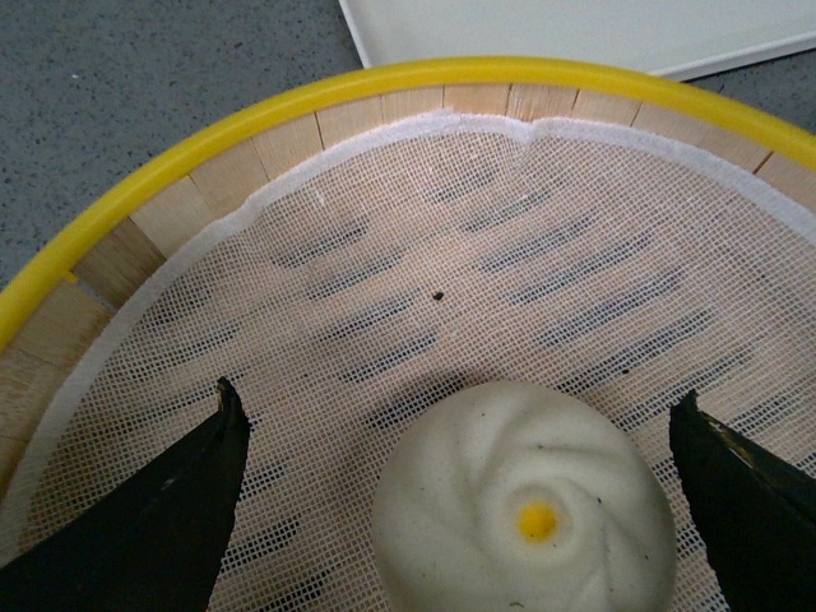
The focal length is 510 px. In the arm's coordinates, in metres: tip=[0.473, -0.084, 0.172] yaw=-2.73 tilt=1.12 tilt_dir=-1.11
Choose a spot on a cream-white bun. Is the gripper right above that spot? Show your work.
Cream-white bun: pixel (523, 515)
Going straight down, the gripper lands at: (452, 420)
Gap right in the picture ≈ 0.010 m
Gap up in the picture ≈ -0.021 m
Picture right, in the arm's axes = (cos(yaw), sin(yaw)) = (cos(-2.73), sin(-2.73)) = (-0.916, -0.400)
Picture up, in the arm's axes = (-sin(yaw), cos(yaw)) = (0.400, -0.916)
Move = gap right × picture right + gap up × picture up = 0.010 × (-0.916, -0.400) + (-0.021) × (0.400, -0.916) = (-0.018, 0.015) m
Goal = tip + move = (0.473, -0.084) + (-0.018, 0.015) = (0.455, -0.069) m
Distance to move = √((-0.018)² + 0.015²) = 0.023 m
Lined up (within 0.02 m)? 0.023 ≥ 0.02, so no
